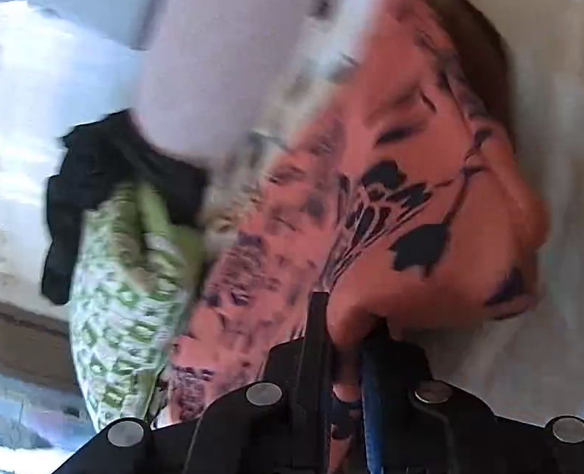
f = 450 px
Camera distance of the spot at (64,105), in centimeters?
78.8 cm.

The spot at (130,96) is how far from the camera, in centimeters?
77.8 cm.

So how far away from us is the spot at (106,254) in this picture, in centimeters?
58.6 cm.

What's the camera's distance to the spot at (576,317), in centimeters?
12.2 cm.

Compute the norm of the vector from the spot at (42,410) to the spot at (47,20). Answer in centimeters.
100.5 cm.

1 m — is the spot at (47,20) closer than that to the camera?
Yes.

